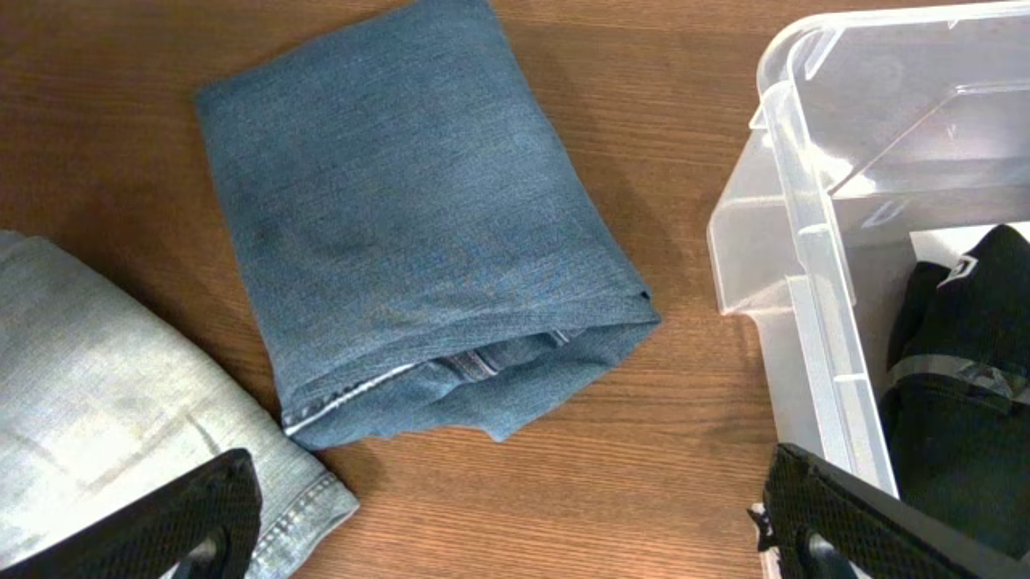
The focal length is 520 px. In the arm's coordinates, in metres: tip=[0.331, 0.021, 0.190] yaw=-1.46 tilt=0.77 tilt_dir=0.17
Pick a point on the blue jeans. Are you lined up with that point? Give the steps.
Blue jeans: pixel (448, 290)
Spot straight below the gripper: (532, 465)
Error right in the image ~ -0.039 m
Error up in the image ~ 0.081 m
Image right, in the arm's axes = (cos(yaw), sin(yaw)) = (cos(-1.46), sin(-1.46)) = (0.111, -0.994)
Image up, in the arm's axes = (-sin(yaw), cos(yaw)) = (0.994, 0.111)
Move = error right * image right + error up * image up = -0.039 * (0.111, -0.994) + 0.081 * (0.994, 0.111) = (0.076, 0.048) m
New position = tip + move = (0.331, 0.021) + (0.076, 0.048) = (0.407, 0.069) m
Length of the move = sqrt(0.076**2 + 0.048**2) = 0.090 m
Lined up (within 0.02 m)? 0.090 >= 0.02, so no
